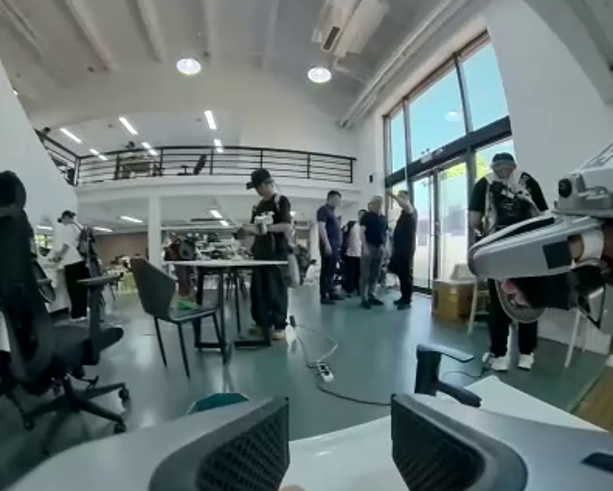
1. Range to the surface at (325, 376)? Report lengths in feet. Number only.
4.3
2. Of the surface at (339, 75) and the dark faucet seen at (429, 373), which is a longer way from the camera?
surface at (339, 75)
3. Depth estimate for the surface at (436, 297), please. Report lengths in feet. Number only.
8.9
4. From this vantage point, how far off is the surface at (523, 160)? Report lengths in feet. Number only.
6.5
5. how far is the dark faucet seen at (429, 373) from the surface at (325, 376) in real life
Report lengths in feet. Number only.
3.9
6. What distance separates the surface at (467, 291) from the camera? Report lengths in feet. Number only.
7.7
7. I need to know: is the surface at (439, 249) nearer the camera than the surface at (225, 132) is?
yes
